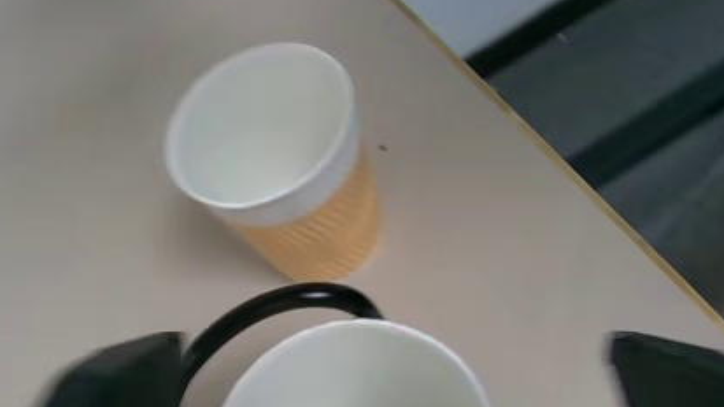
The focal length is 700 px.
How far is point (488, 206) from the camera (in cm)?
29.3
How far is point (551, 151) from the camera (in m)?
0.295
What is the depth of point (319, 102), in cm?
25.2
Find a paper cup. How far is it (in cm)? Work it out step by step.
Location: (263, 149)
Opposite edges: (180, 190), (361, 147)
Span in the image = √((361 − 180)² + (190 − 147)²) = 186 px
Physical span ≈ 6.7 cm
Depth = focal length × physical span ÷ span in the image = 700 × 6.7 ÷ 186 = 25.2 cm
